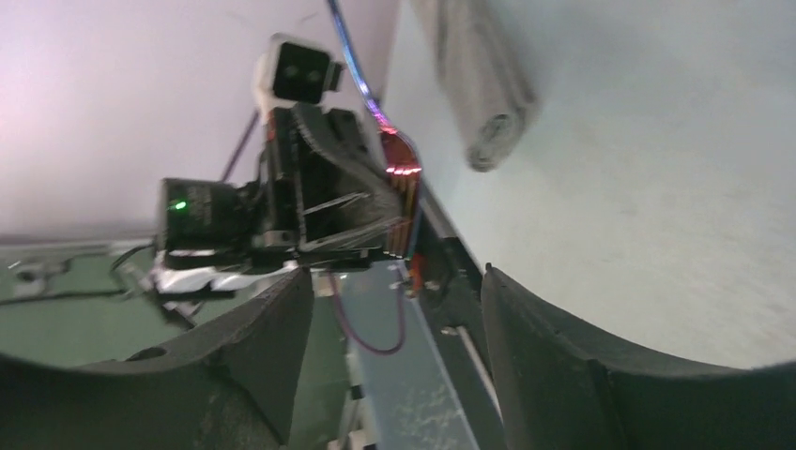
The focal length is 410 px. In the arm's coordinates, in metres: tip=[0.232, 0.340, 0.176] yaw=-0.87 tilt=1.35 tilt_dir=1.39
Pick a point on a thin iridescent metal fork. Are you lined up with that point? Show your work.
Thin iridescent metal fork: pixel (405, 169)
Spot straight below the gripper: (700, 253)
Gap right in the picture: about -0.054 m
Gap up in the picture: about 0.043 m
Picture right, in the arm's axes = (cos(yaw), sin(yaw)) = (cos(-0.87), sin(-0.87)) = (0.645, -0.764)
Picture up, in the arm's axes = (-sin(yaw), cos(yaw)) = (0.764, 0.645)
Move = gap right * picture right + gap up * picture up = -0.054 * (0.645, -0.764) + 0.043 * (0.764, 0.645) = (-0.002, 0.069) m
Goal = tip + move = (0.232, 0.340) + (-0.002, 0.069) = (0.230, 0.409) m
Distance to move = sqrt((-0.002)^2 + 0.069^2) = 0.069 m
Lined up (within 0.02 m)? 0.069 >= 0.02, so no
